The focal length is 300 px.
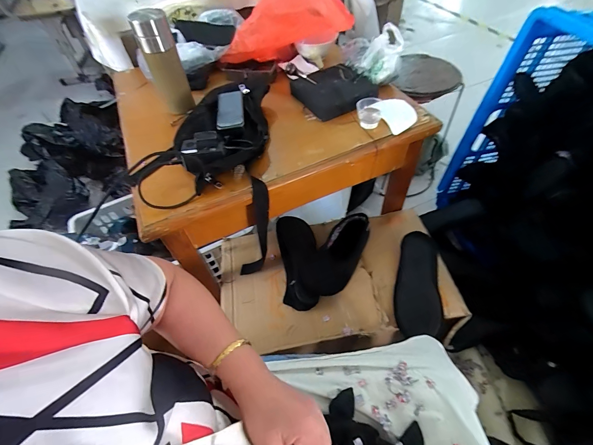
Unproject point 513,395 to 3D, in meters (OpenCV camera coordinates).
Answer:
(0.569, 0.455, 0.784)

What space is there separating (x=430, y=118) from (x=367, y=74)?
0.177 m

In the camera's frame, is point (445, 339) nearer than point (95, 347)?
No

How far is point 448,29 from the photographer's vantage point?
211.7 cm

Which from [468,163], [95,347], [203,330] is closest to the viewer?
[95,347]

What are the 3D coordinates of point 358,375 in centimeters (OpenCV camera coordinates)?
(9.7, 23.6, 46.2)

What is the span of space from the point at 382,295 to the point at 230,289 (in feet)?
1.189

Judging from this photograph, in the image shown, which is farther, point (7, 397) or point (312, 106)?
point (312, 106)

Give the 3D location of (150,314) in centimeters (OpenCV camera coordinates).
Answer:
(-16.7, 10.6, 34.3)

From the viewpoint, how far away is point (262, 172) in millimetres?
561

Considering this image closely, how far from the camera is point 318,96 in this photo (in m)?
0.672

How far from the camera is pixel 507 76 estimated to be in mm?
787

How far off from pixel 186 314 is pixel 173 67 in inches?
20.25

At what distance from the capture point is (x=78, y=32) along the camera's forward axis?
1863 mm

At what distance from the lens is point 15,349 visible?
0.180m

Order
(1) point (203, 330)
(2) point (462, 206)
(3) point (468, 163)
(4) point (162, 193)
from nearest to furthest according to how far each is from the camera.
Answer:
(1) point (203, 330) → (4) point (162, 193) → (2) point (462, 206) → (3) point (468, 163)

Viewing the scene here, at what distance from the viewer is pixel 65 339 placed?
0.673 ft

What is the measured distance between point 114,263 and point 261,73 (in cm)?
61.1

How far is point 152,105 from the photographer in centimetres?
76.6

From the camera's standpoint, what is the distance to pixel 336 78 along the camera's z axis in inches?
26.91

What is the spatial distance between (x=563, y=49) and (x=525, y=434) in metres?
0.950

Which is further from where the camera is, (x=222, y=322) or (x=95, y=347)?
(x=222, y=322)

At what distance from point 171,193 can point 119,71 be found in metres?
0.551
